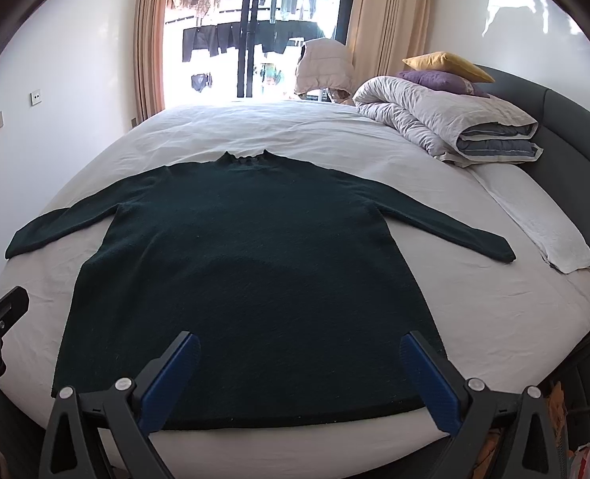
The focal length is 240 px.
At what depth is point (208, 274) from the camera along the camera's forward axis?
25.4 cm

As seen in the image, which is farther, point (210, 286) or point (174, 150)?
point (174, 150)

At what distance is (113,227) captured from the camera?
0.296m

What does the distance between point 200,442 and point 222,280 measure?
0.166 meters

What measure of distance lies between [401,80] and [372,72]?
1.270m

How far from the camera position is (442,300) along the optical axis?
0.908 feet

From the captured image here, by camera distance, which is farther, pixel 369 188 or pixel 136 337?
pixel 369 188

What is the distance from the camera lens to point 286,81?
278.7 centimetres

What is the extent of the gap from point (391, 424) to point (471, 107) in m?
1.124

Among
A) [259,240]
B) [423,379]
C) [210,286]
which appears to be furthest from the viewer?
[259,240]

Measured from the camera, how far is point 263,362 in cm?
18.7

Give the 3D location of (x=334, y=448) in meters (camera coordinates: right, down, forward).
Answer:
(0.031, 0.166, 0.138)

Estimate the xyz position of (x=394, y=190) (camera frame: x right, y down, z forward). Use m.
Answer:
(0.220, -0.113, 0.501)

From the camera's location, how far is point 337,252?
1.027 ft

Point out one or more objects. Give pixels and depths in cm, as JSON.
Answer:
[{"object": "rolled blanket", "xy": [436, 114], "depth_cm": 79.4}, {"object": "big bed", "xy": [338, 130], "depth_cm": 87.0}]

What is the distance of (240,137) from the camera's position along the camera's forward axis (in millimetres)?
648

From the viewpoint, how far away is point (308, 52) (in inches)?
68.59

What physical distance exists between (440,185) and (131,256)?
2.480 feet
